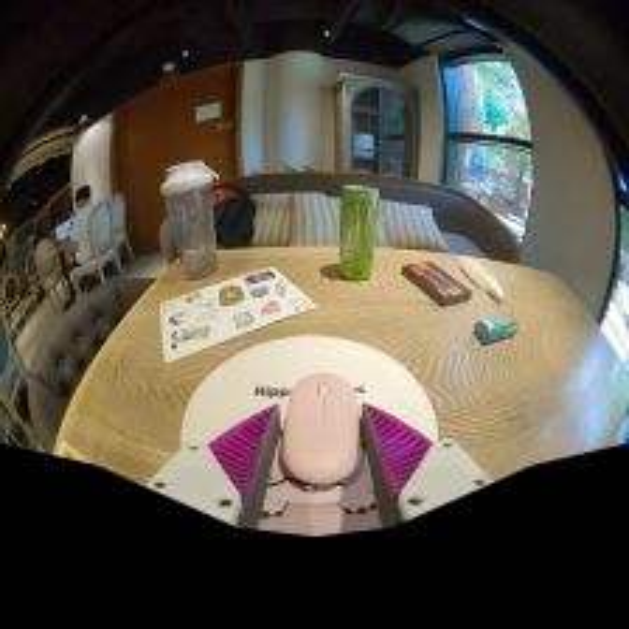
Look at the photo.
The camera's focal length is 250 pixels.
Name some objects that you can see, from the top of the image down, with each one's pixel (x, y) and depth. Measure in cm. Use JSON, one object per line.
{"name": "glass door cabinet", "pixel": [374, 119], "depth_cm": 182.1}
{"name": "clear plastic bottle", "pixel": [186, 189], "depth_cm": 31.7}
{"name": "striped cushion", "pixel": [273, 212], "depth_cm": 120.6}
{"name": "black backpack", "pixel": [231, 217], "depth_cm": 114.1}
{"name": "striped cushion", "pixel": [315, 217], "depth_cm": 110.2}
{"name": "striped cushion", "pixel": [405, 226], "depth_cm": 108.9}
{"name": "green beverage can", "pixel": [358, 234], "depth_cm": 35.6}
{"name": "white tube", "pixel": [475, 270], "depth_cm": 41.1}
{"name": "black and red box", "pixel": [428, 276], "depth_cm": 38.6}
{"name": "white sticker sheet", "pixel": [195, 321], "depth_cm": 31.9}
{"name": "blue battery", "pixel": [498, 329], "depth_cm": 26.6}
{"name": "white round placemat", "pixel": [262, 377], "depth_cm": 23.9}

